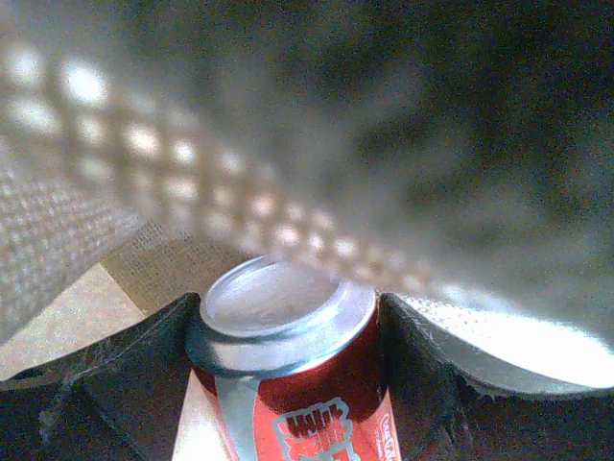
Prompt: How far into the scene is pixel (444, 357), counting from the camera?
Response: 80 millimeters

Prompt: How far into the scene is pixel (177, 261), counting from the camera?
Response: 175 millimeters

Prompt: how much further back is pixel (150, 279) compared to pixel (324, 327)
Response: 66 millimeters

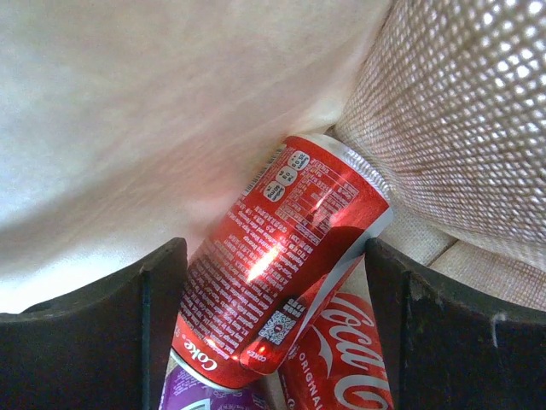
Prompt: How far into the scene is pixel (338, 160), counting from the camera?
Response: 132 millimeters

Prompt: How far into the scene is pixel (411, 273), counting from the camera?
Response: 101 millimeters

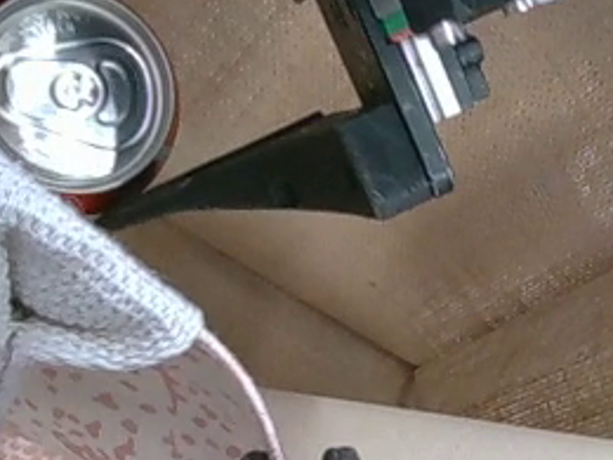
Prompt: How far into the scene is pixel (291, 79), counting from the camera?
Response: 320 millimeters

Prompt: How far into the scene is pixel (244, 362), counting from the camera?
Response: 404 millimeters

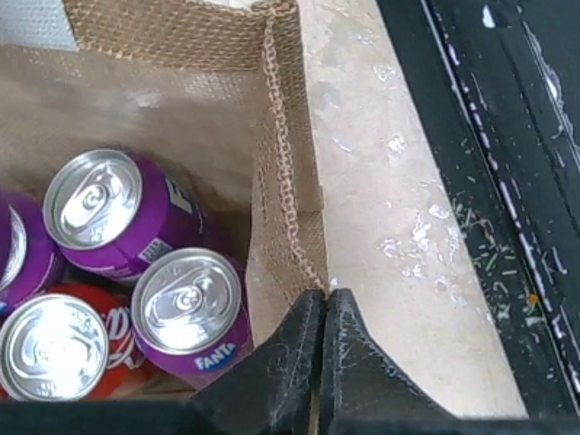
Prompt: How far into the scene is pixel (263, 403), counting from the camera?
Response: 78 millimeters

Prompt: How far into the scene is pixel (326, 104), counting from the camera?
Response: 419 millimeters

